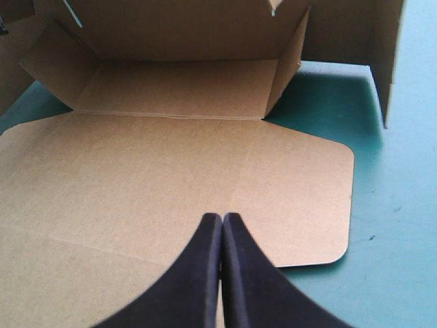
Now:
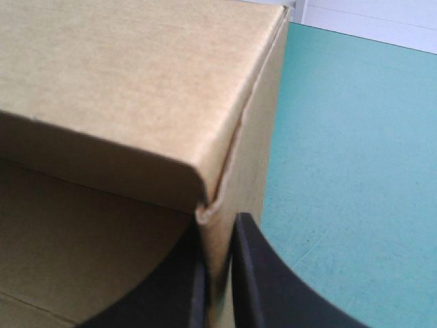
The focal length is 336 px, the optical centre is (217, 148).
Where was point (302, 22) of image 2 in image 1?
out of view
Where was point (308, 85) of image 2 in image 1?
out of view
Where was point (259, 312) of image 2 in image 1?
on the gripper
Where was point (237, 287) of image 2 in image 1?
on the gripper
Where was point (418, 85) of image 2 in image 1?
out of view
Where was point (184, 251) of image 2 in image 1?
on the gripper
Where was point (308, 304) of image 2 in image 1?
on the gripper
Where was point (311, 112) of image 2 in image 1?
out of view
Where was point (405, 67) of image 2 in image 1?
out of view
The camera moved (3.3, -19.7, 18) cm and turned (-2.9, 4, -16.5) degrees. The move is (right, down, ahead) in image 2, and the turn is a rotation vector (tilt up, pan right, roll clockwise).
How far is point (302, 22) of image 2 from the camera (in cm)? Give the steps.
Same point in image 1: out of view, so can't triangulate
Depth ≈ 49.3 cm
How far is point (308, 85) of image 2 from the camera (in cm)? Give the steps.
Same point in image 1: out of view, so can't triangulate
Depth ≈ 39.8 cm
